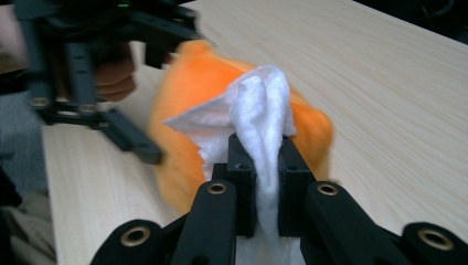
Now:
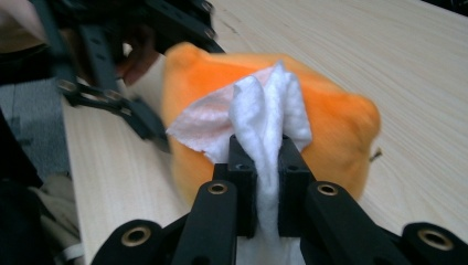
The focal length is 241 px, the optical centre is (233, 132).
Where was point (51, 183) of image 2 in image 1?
[30, 202]
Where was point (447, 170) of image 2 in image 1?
[411, 177]
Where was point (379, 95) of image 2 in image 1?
[350, 106]
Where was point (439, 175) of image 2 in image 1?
[404, 182]
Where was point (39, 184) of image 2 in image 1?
[17, 203]
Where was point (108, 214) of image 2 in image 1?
[86, 231]
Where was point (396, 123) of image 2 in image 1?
[366, 133]
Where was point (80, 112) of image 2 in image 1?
[58, 130]
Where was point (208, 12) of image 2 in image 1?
moved
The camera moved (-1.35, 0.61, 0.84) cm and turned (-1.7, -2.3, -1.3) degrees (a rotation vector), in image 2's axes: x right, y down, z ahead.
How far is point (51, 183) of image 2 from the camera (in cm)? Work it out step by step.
Match in image 1: (30, 202)
Lens distortion: small
Corrected for the turn = (30, 202) rotated by (1.7, 2.3, 1.3) degrees = (46, 188)
Disparity in x = 46 - 51 = -5 px, too small to triangulate
Estimated depth: about 35.0 cm
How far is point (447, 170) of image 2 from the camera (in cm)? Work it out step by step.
Match in image 1: (411, 177)
Lens distortion: small
Corrected for the turn = (411, 177) rotated by (1.7, 2.3, 1.3) degrees = (424, 175)
Disparity in x = 424 - 447 = -23 px
Pixels from centre = 424 - 233 = 191 px
Depth = (focal length * move right - pixels from centre * move ahead) / disparity = (241 * (-1.35) - 191 * 0.84) / (-23) = (-325.35 - 160.44) / (-23) = -485.79 / (-23) = 21.1 cm
